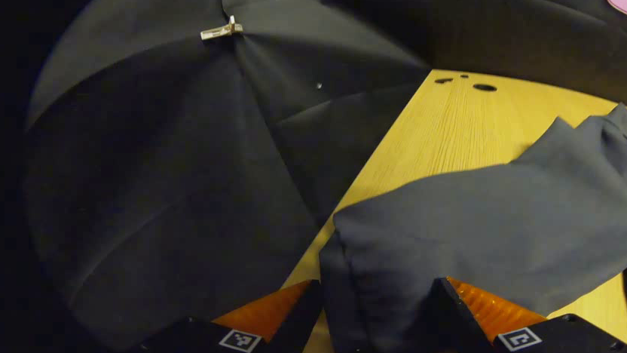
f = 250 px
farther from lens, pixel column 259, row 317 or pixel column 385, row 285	pixel column 385, row 285
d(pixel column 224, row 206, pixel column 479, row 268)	52.9 cm
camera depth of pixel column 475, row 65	45.4 cm
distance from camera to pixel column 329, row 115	62.3 cm
